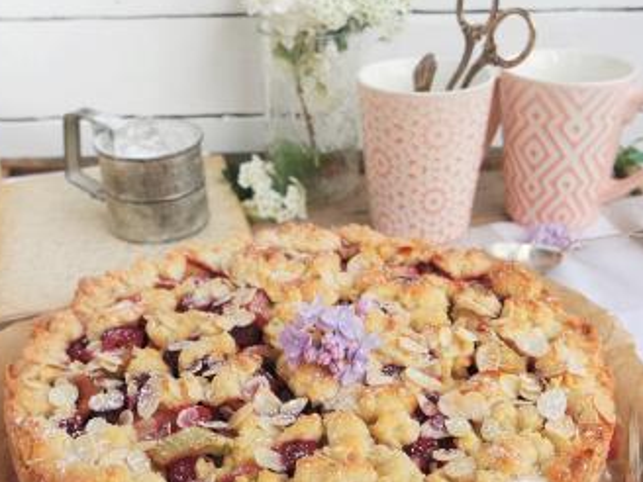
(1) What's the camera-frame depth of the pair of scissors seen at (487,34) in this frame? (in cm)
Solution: Its depth is about 75.5cm.
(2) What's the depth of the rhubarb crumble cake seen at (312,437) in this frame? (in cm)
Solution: Its depth is about 60.8cm.
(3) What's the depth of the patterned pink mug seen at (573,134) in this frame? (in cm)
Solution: Its depth is about 78.8cm.
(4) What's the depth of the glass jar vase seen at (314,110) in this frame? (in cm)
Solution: Its depth is about 83.7cm.
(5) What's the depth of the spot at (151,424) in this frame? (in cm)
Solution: Its depth is about 61.8cm.
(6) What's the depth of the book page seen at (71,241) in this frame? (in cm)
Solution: Its depth is about 81.8cm.
